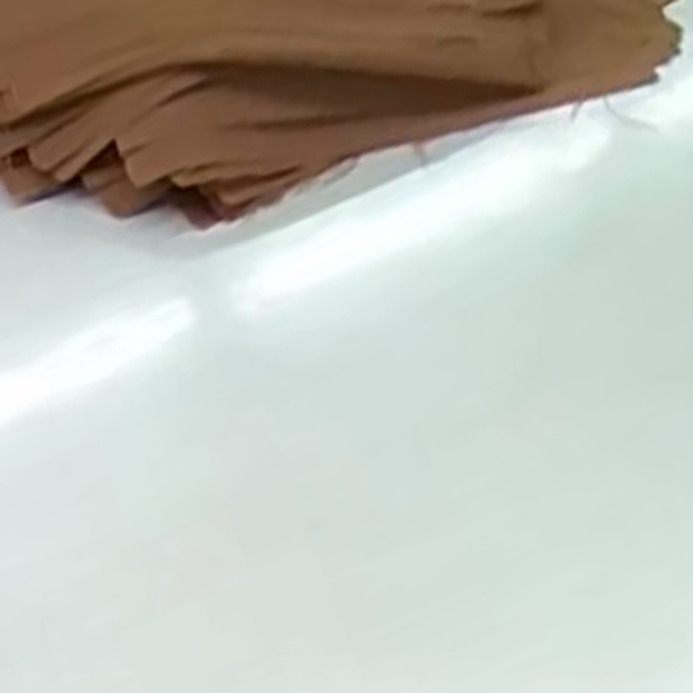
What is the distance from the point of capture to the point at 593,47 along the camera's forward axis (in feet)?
1.645

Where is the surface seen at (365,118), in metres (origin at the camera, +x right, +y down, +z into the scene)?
(0.006, -0.076, 0.461)

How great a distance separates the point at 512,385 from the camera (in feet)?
1.770

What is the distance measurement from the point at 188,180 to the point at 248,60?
0.046m

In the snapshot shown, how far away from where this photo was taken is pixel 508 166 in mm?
481

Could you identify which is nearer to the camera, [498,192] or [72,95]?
[72,95]

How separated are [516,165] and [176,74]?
0.409ft

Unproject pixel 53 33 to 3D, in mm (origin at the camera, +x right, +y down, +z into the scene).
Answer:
(-94, -100, 435)

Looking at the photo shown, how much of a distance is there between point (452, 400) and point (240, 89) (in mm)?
162

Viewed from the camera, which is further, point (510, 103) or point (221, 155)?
point (510, 103)

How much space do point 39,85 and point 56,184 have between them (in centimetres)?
3.2

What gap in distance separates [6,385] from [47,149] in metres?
0.097

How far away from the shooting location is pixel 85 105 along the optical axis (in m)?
0.433

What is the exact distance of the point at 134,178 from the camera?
0.429m

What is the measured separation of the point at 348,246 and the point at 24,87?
0.393 ft

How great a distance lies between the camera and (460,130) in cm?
47.7

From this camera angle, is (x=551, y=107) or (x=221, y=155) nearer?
(x=221, y=155)

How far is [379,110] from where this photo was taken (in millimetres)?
464

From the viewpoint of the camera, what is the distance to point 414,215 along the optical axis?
47.2 cm

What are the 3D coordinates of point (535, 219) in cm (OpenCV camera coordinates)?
(6.7, -4.5, 49.8)

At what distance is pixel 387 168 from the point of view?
45.9 centimetres
